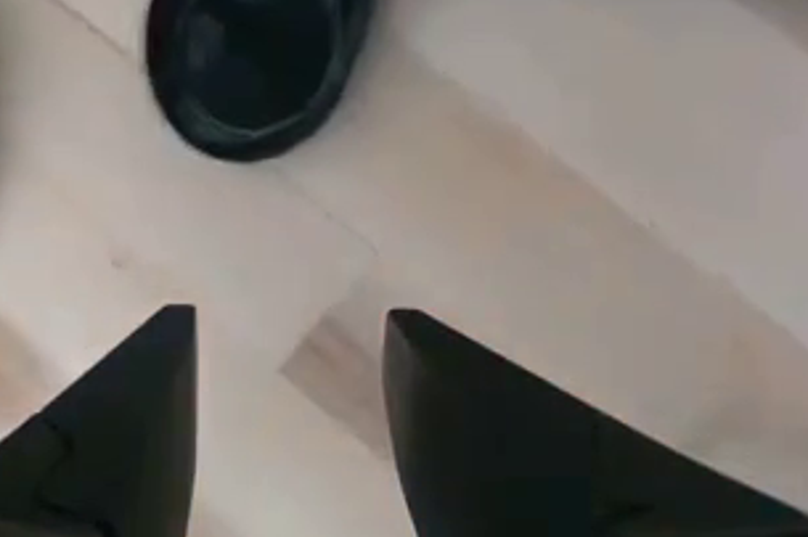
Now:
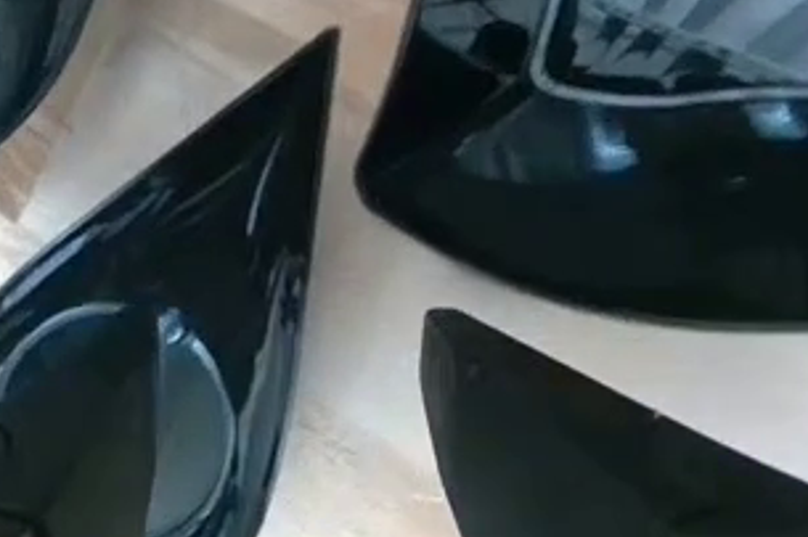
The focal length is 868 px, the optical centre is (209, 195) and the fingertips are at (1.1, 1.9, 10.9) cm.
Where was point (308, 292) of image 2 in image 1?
out of view
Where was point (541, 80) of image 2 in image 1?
out of view
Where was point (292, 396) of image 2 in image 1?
[376, 18]
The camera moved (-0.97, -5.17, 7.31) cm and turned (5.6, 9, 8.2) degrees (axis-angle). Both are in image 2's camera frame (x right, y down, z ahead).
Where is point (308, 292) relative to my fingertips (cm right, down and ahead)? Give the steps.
Same point in image 1: out of view, so can't triangulate
Estimated depth ≈ 12.3 cm
Right of the camera = (x - centre x) · depth / focal length = (308 - 209) · 12.3 / 868 = 1.4 cm
Down from the camera = (y - centre y) · depth / focal length = (292 - 195) · 12.3 / 868 = 1.4 cm
From the fingertips = (right, down, depth) - fingertips = (1.4, 1.4, 12.3) - (1.1, 1.9, 10.9) = (0.3, -0.5, 1.4) cm
Is that point where the fingertips would close? maybe
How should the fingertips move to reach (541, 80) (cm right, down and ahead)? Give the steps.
Same point in image 1: out of view, so can't triangulate
Estimated depth ≈ 10.3 cm
Right of the camera = (x - centre x) · depth / focal length = (541 - 209) · 10.3 / 868 = 3.9 cm
Down from the camera = (y - centre y) · depth / focal length = (80 - 195) · 10.3 / 868 = -1.4 cm
From the fingertips = (right, down, depth) - fingertips = (3.9, -1.4, 10.3) - (1.1, 1.9, 10.9) = (2.8, -3.3, -0.6) cm
Is that point where the fingertips would close? no
